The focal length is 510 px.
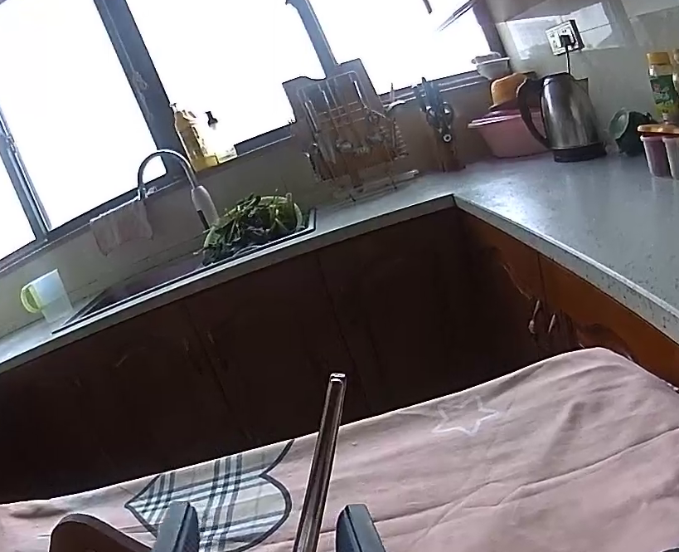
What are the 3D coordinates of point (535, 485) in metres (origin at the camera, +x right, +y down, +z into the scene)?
(0.147, 0.142, 0.329)

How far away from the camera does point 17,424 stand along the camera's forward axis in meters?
1.302

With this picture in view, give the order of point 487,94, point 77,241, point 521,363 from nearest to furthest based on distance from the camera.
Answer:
point 521,363 < point 487,94 < point 77,241

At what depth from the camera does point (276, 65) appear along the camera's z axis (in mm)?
1821

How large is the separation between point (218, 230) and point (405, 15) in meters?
1.123

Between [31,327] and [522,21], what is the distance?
2.082 metres

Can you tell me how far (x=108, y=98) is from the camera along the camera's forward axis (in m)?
1.819

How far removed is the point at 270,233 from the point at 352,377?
0.447m

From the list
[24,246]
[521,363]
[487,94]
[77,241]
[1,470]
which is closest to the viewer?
[521,363]

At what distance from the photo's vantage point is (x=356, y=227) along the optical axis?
120.9 centimetres

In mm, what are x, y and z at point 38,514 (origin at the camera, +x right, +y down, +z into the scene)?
(-353, 270, 476)

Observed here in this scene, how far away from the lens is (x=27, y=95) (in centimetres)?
178.6

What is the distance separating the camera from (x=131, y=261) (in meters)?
1.746

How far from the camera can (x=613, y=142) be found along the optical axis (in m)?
1.166

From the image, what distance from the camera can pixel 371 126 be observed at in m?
1.523

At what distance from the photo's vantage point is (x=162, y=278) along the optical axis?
147.9 cm

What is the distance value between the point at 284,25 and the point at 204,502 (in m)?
1.803

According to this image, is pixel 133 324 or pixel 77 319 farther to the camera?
pixel 77 319

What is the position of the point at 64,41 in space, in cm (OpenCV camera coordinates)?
(-106.1, -103.7, 174.2)

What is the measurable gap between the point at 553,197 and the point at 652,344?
495 millimetres

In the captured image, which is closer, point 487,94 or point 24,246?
point 487,94

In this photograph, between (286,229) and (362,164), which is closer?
(286,229)

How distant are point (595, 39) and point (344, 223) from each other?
88.5 cm
